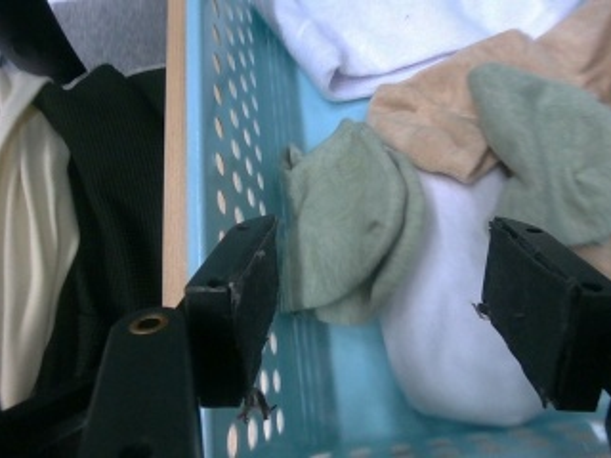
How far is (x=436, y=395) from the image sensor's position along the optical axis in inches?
6.10

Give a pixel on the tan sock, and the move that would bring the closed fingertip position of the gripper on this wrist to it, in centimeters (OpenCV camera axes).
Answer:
[434,115], offset (4.5, -6.2, 8.8)

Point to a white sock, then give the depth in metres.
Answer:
[443, 334], 0.158 metres

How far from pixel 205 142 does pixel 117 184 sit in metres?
0.143

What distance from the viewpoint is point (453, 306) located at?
16.1 centimetres

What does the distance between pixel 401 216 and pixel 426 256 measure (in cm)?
2.4

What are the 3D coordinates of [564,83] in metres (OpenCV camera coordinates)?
(0.115, -0.065, 0.174)

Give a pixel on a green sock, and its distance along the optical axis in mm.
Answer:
(348, 224), 167 mm

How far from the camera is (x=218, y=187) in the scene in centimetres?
14.5

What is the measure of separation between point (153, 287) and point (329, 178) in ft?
0.424

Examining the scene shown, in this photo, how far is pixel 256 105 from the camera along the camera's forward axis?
0.213m

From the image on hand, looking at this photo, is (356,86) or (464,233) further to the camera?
(356,86)

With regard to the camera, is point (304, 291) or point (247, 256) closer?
point (247, 256)

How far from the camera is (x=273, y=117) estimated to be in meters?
0.229

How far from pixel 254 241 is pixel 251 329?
0.062ft

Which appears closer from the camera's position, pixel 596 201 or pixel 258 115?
pixel 596 201

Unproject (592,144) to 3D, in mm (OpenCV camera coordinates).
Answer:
(120, -35, 162)

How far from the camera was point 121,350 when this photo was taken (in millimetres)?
63

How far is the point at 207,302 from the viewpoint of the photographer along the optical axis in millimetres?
71

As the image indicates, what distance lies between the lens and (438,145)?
18.1cm
